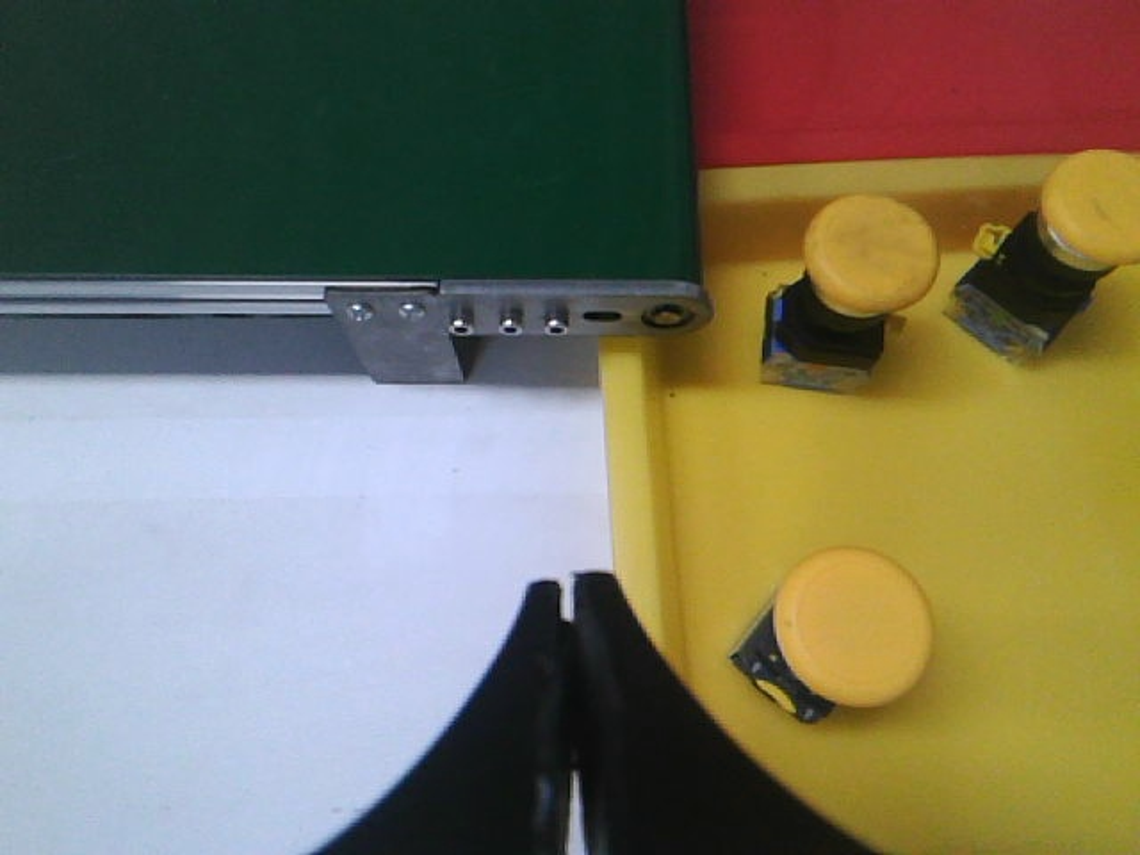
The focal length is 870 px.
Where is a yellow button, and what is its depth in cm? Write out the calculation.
Position in the image: (852, 613)
Edges: (854, 547), (854, 706)
Apparent span = 706 − 547 = 159 px
Real span ≈ 3.7 cm
Distance = focal length × real span / apparent span = 870 × 3.7 / 159 = 20.2 cm
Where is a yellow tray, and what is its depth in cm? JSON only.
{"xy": [987, 471], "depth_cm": 30.5}
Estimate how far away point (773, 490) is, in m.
0.303
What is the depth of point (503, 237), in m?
0.260
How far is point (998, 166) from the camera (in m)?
0.314
